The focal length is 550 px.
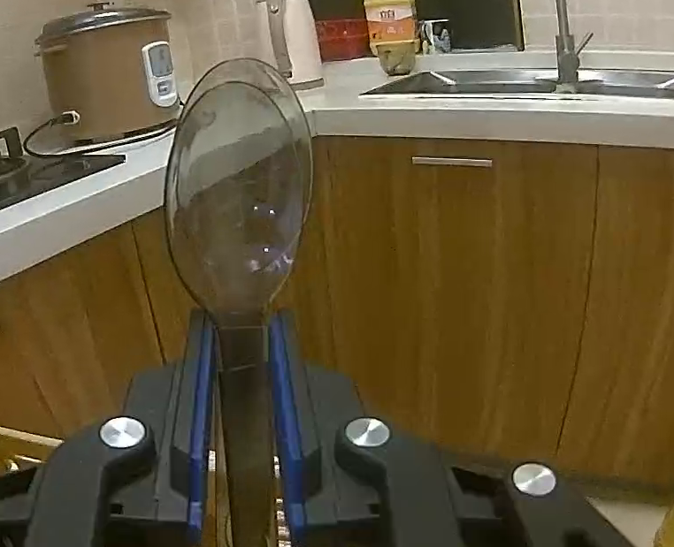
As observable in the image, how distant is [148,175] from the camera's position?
0.659m

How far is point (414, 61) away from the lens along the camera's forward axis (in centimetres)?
141.0

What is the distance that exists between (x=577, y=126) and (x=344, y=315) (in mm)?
619

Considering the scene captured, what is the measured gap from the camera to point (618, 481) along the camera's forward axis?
3.341 ft

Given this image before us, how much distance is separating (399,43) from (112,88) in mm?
859

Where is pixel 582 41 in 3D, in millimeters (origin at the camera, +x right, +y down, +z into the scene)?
(654, -560, 1203)

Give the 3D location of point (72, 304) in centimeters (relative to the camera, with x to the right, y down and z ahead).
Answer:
(-31.9, 4.4, 60.6)

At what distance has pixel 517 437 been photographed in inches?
43.31

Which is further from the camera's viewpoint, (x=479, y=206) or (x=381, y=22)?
(x=381, y=22)

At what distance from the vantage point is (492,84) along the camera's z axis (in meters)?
1.129

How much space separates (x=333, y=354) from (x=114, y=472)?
116.0cm

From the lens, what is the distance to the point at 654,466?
3.174 ft

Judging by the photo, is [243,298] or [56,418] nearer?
[243,298]

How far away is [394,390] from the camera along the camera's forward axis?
1.198m

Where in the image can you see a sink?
(538, 84)

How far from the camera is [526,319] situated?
3.207 ft

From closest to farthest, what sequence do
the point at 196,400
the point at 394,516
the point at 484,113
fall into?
the point at 394,516, the point at 196,400, the point at 484,113

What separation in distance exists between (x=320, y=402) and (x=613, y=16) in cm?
142.4
